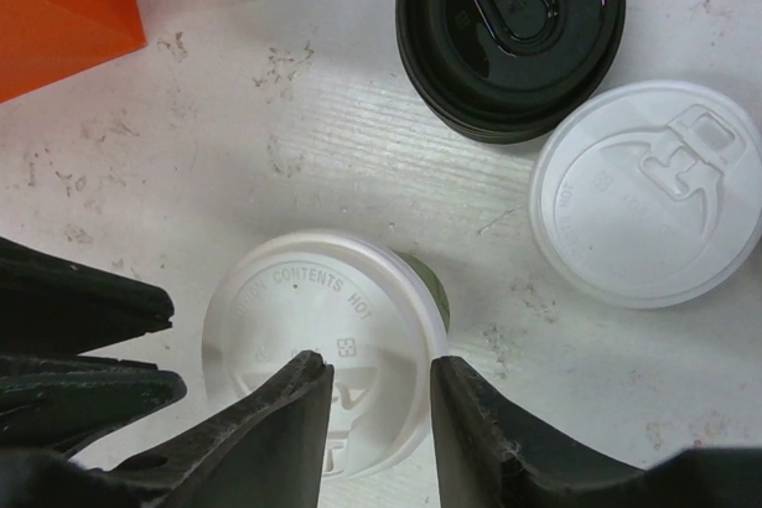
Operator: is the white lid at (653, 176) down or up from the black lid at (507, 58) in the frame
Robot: Down
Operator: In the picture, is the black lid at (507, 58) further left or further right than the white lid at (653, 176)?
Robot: Left
